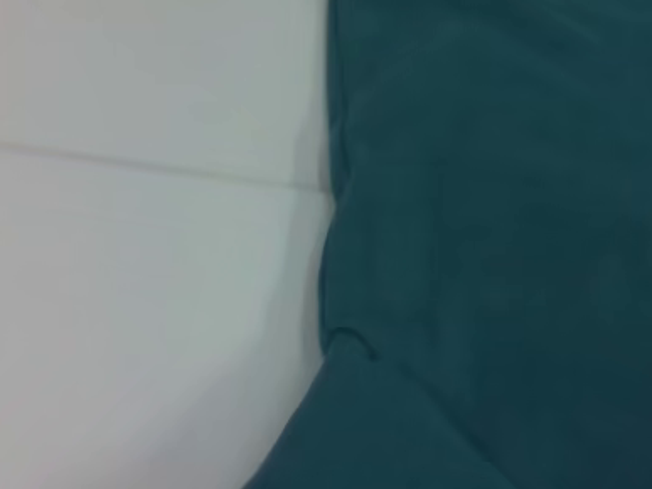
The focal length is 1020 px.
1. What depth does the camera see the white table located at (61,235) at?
The white table located at (61,235) sits about 268 millimeters away.
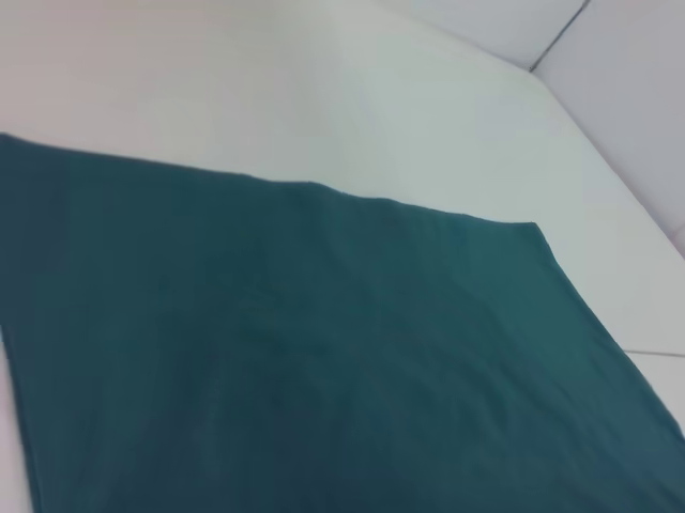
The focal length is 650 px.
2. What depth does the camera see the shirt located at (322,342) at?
The shirt located at (322,342) sits about 405 millimeters away.
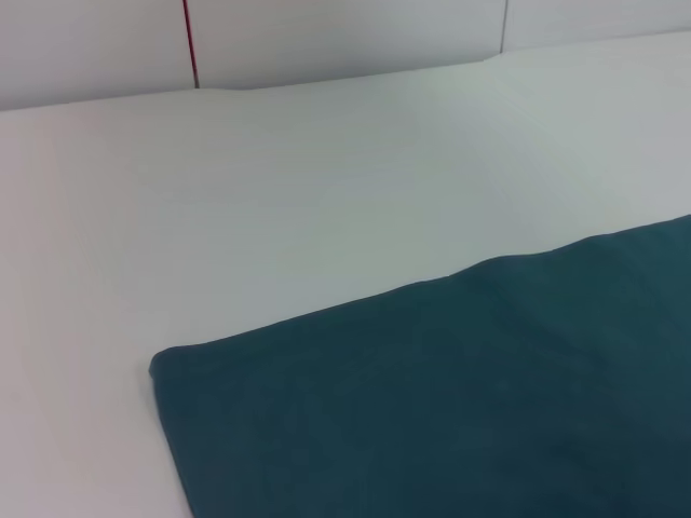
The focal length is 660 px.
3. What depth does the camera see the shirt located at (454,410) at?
The shirt located at (454,410) sits about 349 millimeters away.
